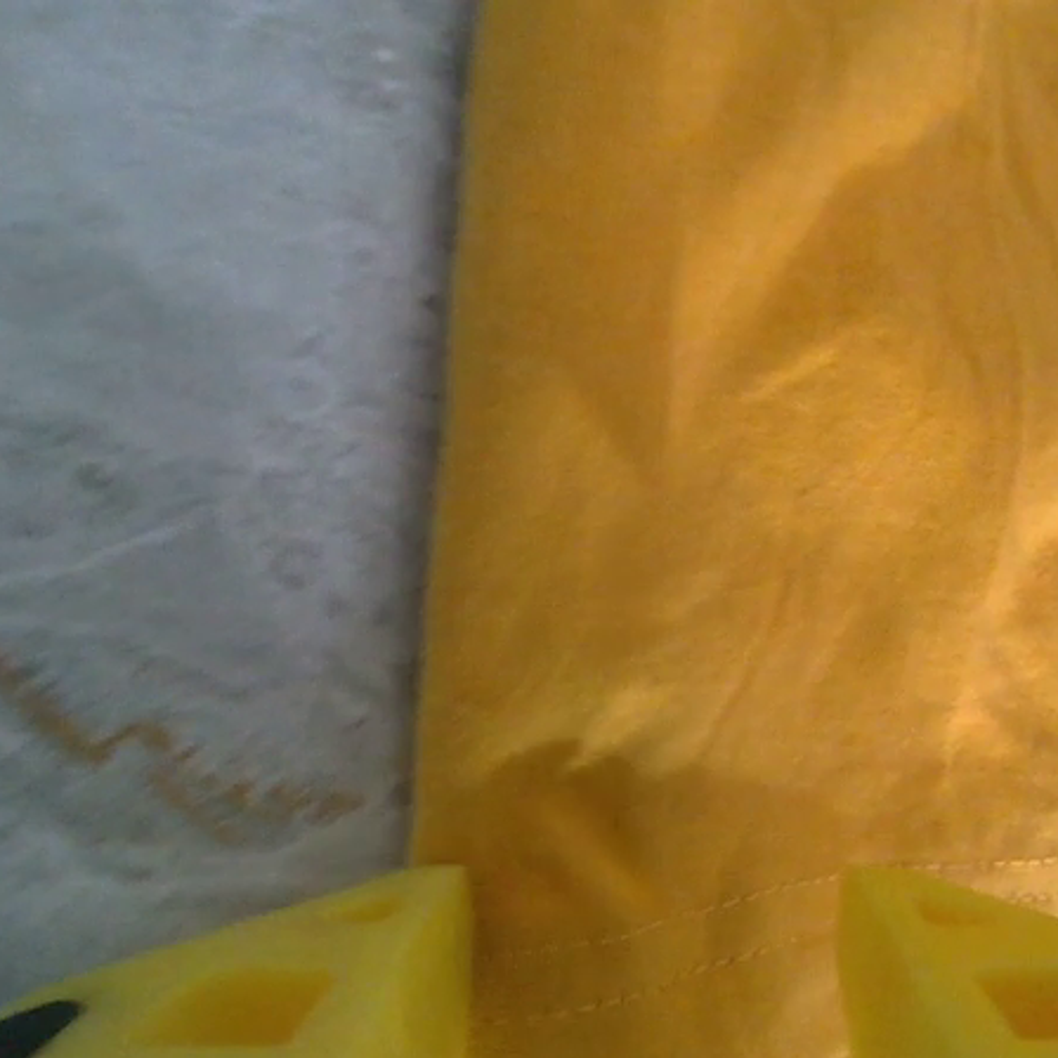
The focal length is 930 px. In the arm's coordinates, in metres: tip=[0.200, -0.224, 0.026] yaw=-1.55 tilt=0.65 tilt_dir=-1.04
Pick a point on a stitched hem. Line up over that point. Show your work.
Stitched hem: pixel (820, 908)
Where the gripper would land: (634, 900)
Gap right in the picture ≈ 0.026 m
Gap up in the picture ≈ -0.010 m
Picture right, in the arm's axes = (cos(yaw), sin(yaw)) = (cos(-1.55), sin(-1.55)) = (0.021, -1.000)
Picture up, in the arm's axes = (-sin(yaw), cos(yaw)) = (1.000, 0.021)
Move = gap right × picture right + gap up × picture up = 0.026 × (0.021, -1.000) + (-0.010) × (1.000, 0.021) = (-0.009, -0.026) m
New position = tip + move = (0.200, -0.224) + (-0.009, -0.026) = (0.191, -0.250) m
Length of the move = √((-0.009)² + (-0.026)²) = 0.028 m
Lined up before moving (within 0.02 m)? 0.028 ≥ 0.02, so no
